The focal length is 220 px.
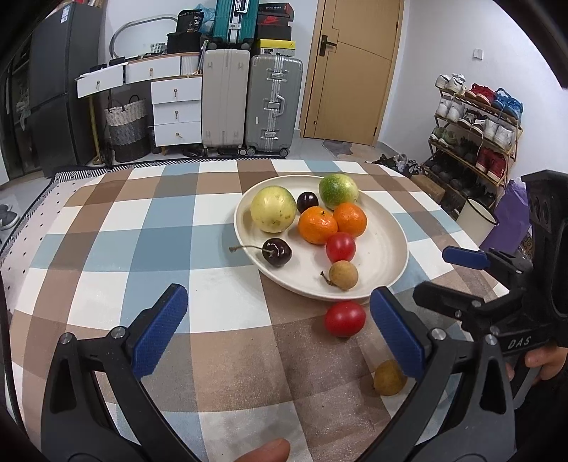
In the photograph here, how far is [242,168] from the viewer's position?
41.9 centimetres

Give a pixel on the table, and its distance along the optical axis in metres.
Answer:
(142, 227), 0.260 metres

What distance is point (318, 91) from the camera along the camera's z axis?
6.282 ft

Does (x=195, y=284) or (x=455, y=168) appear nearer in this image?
(x=195, y=284)

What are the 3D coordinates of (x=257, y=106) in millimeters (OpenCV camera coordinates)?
(-151, -851, 1427)

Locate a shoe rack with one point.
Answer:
(476, 132)

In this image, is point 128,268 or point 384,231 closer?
point 128,268

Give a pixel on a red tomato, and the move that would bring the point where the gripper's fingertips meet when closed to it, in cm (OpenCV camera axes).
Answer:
(341, 247), offset (7.0, -0.8, 10.2)

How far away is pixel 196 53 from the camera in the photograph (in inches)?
44.15

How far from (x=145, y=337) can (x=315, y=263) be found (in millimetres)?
210

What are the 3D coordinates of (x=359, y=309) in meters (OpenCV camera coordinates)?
(0.073, 0.076, 0.174)

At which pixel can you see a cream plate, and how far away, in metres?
[383, 263], 0.256 metres

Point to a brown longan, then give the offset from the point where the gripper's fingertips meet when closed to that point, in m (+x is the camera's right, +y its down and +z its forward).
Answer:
(343, 274), offset (0.066, 0.018, 0.079)

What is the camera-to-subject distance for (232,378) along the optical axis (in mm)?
143

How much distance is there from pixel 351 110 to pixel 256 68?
131.5 centimetres

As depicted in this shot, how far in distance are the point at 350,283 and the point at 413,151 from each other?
2365 millimetres

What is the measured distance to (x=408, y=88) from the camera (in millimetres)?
1766

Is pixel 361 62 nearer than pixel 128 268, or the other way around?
pixel 128 268

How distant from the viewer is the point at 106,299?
16.9 centimetres

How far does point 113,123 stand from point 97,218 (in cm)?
162.7

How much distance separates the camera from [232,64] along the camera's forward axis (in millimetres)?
1204

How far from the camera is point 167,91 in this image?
1173mm
